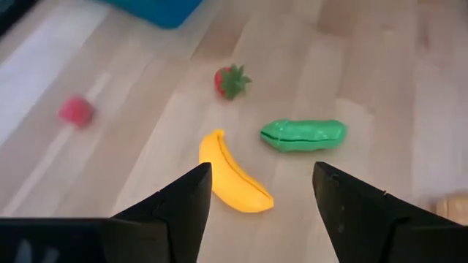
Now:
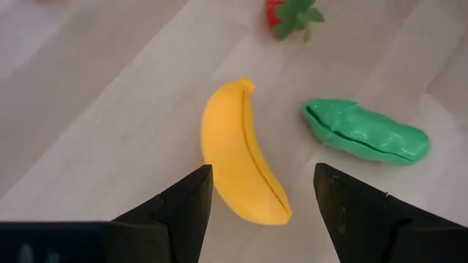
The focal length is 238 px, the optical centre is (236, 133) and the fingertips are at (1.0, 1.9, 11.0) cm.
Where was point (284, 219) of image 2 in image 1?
[270, 204]
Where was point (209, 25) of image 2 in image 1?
[186, 107]
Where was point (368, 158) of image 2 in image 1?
[312, 149]
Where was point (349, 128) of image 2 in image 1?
[289, 134]
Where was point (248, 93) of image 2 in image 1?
[221, 137]
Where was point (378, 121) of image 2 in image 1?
[306, 125]
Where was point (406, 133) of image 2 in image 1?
[327, 125]
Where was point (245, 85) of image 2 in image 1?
[218, 133]
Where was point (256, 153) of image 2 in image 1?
[236, 167]
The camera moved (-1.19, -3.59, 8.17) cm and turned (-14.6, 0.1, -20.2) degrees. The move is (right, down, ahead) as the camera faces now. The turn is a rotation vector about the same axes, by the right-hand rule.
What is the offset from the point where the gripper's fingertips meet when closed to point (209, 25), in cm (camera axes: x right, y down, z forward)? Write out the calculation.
Same point in image 1: (186, 107)
Lens distortion: small
Corrected for the turn = (186, 107) rotated by (14.6, -0.1, 20.2) degrees = (206, 26)
Parallax in x = 206 − 209 = -3 px, too small to triangulate
Depth ≈ 16.7 cm
Right of the camera = (x − centre x) × depth ÷ focal length = (209 − 236) × 16.7 ÷ 238 = -1.9 cm
Down from the camera = (y − centre y) × depth ÷ focal length = (25 − 133) × 16.7 ÷ 238 = -7.6 cm
Offset = (right, down, depth) − fingertips = (-1.9, -7.6, 16.7) − (1.0, 1.9, 11.0) = (-2.9, -9.5, 5.7) cm
Is that point where the fingertips would close? no
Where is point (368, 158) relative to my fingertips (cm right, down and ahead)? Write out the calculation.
Same point in image 1: (312, 149)
Lens distortion: small
Corrected for the turn = (312, 149) rotated by (14.6, -0.1, 20.2) degrees = (312, 115)
Parallax in x = 312 − 368 = -56 px
Pixels from centre = 312 − 236 = 76 px
Depth = (focal length × move right − pixels from centre × move ahead) ÷ parallax = (238 × (-1.19) − 76 × 8.17) ÷ (-56) = (-283.22 − 620.92) ÷ (-56) = -904.14 ÷ (-56) = 16.1 cm
Right of the camera = (x − centre x) × depth ÷ focal length = (368 − 236) × 16.1 ÷ 238 = 8.9 cm
Down from the camera = (y − centre y) × depth ÷ focal length = (158 − 133) × 16.1 ÷ 238 = 1.7 cm
Offset = (right, down, depth) − fingertips = (8.9, 1.7, 16.1) − (1.0, 1.9, 11.0) = (7.9, -0.2, 5.1) cm
Is that point where the fingertips would close? no
